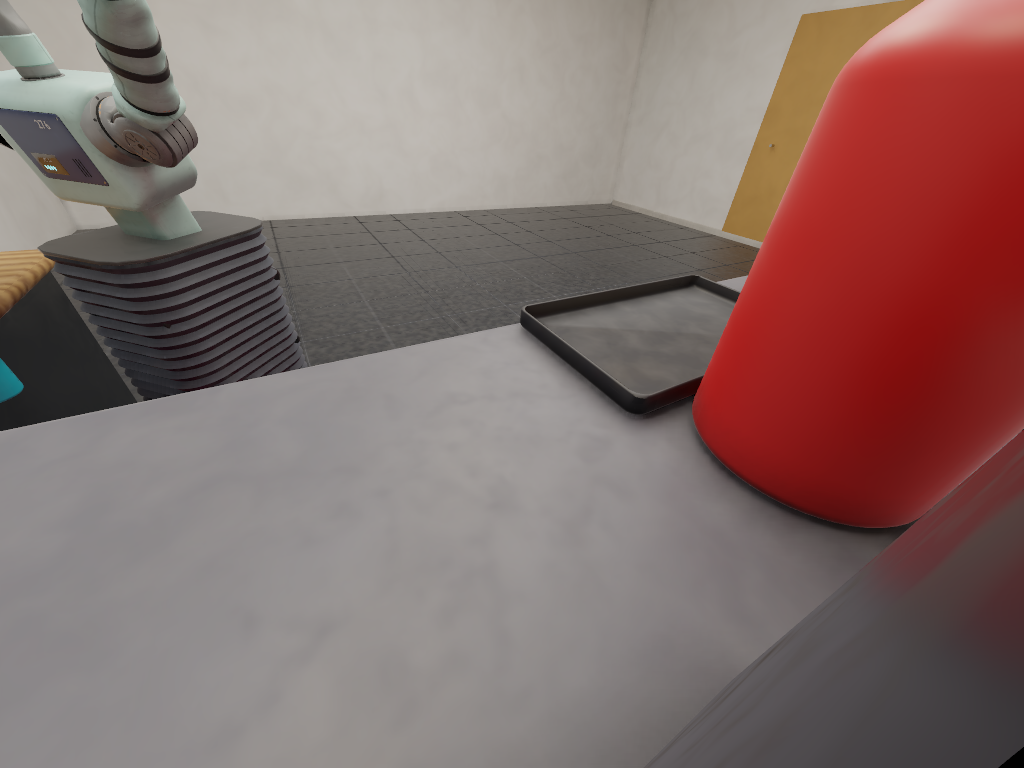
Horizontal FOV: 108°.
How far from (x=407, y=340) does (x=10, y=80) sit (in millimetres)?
1603

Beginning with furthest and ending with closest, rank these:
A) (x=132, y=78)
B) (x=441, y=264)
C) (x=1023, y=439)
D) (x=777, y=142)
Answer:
1. (x=777, y=142)
2. (x=441, y=264)
3. (x=132, y=78)
4. (x=1023, y=439)

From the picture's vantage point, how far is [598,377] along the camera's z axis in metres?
0.382

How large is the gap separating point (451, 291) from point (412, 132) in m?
2.883

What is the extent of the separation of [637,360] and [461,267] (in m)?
3.176

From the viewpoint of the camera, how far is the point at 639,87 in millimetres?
5551

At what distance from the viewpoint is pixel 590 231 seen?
4.789m

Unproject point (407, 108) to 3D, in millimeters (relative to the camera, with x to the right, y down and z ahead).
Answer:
(-1214, -3200, 4348)

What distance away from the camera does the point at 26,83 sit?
0.730 metres

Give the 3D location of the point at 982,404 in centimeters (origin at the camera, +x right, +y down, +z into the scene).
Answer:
(25.0, 1.1, 19.9)

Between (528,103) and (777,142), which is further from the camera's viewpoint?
(528,103)

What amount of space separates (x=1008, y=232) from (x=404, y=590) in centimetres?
33.9

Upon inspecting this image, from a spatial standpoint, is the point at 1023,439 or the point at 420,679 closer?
the point at 1023,439

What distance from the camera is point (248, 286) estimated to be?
111.9 centimetres

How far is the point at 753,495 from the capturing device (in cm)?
29.1

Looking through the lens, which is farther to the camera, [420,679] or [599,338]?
[599,338]

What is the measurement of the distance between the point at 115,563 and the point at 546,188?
21.064 ft

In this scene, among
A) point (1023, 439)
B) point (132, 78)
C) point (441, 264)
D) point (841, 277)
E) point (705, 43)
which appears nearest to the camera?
point (1023, 439)

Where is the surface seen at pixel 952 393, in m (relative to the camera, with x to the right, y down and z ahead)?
(0.235, 0.005, 0.199)

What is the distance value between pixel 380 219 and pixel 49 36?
8.874ft

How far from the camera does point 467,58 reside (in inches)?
172.56

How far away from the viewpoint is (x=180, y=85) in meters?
3.401

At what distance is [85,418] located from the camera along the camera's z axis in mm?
312
